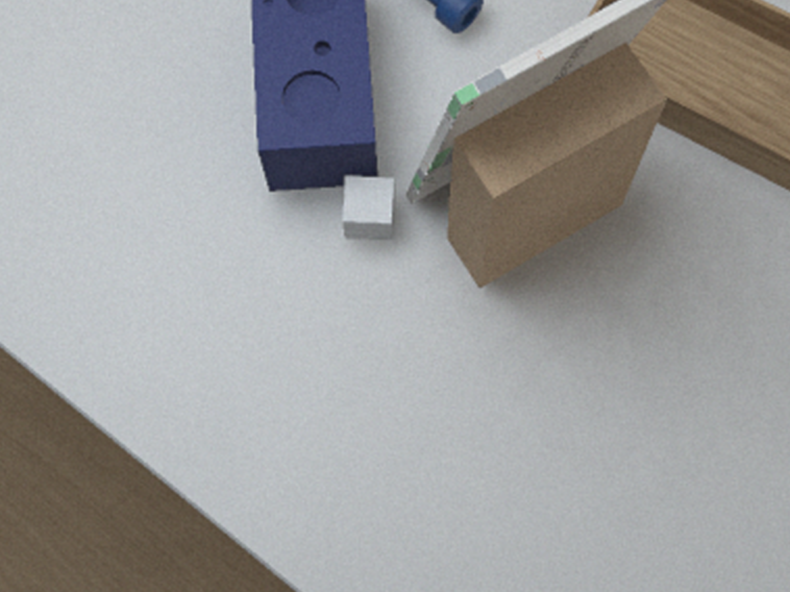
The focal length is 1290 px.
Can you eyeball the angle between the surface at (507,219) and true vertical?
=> 0 deg
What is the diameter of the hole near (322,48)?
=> 0.01 meters
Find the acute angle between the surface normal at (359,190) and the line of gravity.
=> 0 deg
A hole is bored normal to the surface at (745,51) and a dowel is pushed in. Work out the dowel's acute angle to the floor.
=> 90 deg
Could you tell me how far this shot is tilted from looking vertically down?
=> 17 deg
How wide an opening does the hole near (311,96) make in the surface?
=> 0.04 meters
